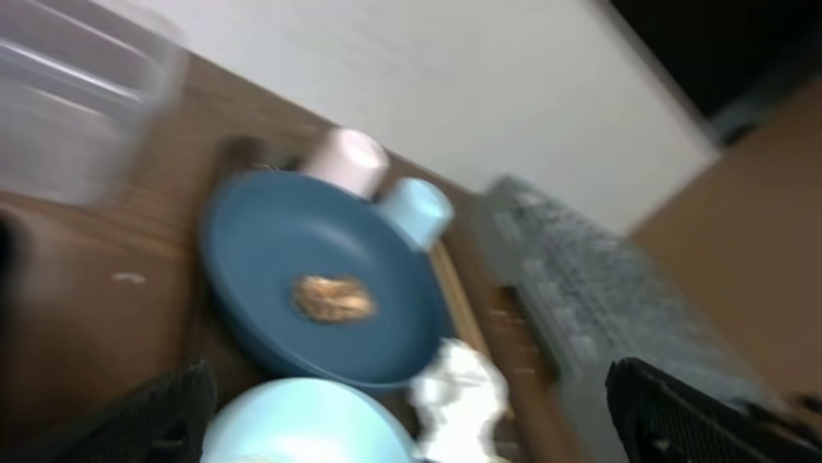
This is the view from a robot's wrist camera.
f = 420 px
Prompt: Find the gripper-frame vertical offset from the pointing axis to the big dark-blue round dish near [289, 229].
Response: Down: 8.4 cm.

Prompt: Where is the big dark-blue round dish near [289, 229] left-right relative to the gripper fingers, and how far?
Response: Left: 10.8 cm.

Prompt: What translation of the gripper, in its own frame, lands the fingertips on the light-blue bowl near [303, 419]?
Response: Left: 6.2 cm; down: 12.6 cm; forward: 9.3 cm.

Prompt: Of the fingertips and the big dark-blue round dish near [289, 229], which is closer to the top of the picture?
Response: The big dark-blue round dish near [289, 229].

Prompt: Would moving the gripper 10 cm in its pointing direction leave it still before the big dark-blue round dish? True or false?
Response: True.

